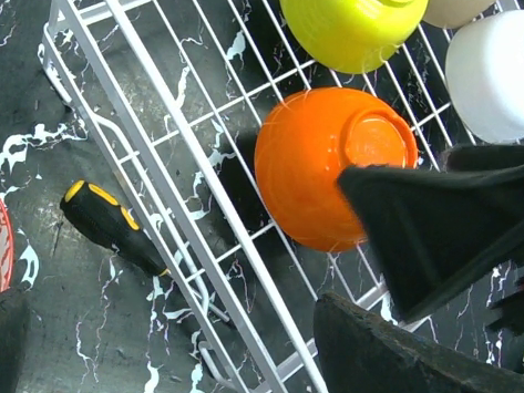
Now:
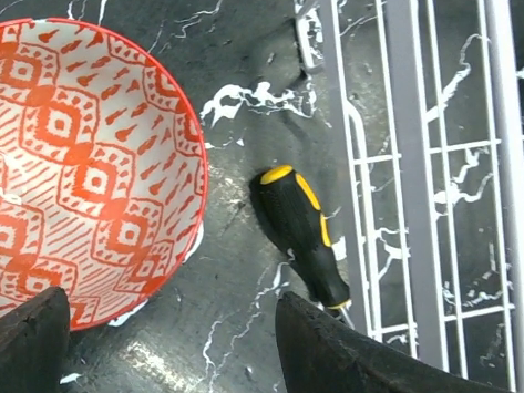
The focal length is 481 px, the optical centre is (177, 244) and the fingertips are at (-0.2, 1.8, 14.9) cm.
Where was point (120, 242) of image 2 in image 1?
out of view
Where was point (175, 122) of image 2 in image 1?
out of view
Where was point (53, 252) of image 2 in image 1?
out of view
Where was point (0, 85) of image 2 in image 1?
out of view
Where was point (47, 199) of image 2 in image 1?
out of view
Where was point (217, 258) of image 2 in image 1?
[57, 273]
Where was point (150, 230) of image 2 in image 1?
out of view
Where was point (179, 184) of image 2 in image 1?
out of view
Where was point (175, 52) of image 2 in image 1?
out of view
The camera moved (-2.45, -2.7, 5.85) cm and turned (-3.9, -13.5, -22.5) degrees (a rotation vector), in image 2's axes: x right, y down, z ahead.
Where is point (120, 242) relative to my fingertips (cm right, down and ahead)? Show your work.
In image 1: out of view, so can't triangulate
Depth ≈ 21.9 cm
Right of the camera = (x − centre x) × depth ÷ focal length = (120 − 177) × 21.9 ÷ 481 = -2.6 cm
Down from the camera = (y − centre y) × depth ÷ focal length = (242 − 244) × 21.9 ÷ 481 = -0.1 cm
From the fingertips = (right, down, depth) − fingertips = (-2.6, -0.1, 21.9) − (-0.2, 1.8, 14.9) = (-2.4, -1.9, 7.0) cm
Between the fingers? no
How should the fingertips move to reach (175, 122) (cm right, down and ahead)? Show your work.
In image 1: out of view, so can't triangulate
Depth ≈ 19.1 cm
Right of the camera = (x − centre x) × depth ÷ focal length = (175 − 177) × 19.1 ÷ 481 = -0.1 cm
Down from the camera = (y − centre y) × depth ÷ focal length = (122 − 244) × 19.1 ÷ 481 = -4.8 cm
From the fingertips = (right, down, depth) − fingertips = (-0.1, -4.8, 19.1) − (-0.2, 1.8, 14.9) = (0.1, -6.6, 4.2) cm
Between the fingers? no
